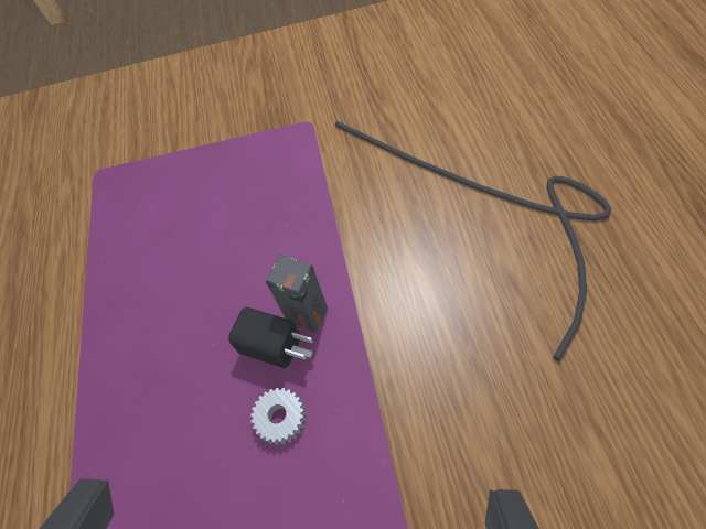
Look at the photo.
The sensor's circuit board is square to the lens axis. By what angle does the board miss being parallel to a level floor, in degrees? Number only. 31
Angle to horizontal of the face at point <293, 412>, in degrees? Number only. 1
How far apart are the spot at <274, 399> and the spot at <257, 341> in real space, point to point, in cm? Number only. 4.1
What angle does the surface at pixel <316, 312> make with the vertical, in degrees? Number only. 0
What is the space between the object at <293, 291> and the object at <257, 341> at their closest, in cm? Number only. 0.5
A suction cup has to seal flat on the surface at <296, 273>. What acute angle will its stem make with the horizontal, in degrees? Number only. 90
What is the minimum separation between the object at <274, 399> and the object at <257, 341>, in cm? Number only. 1.5
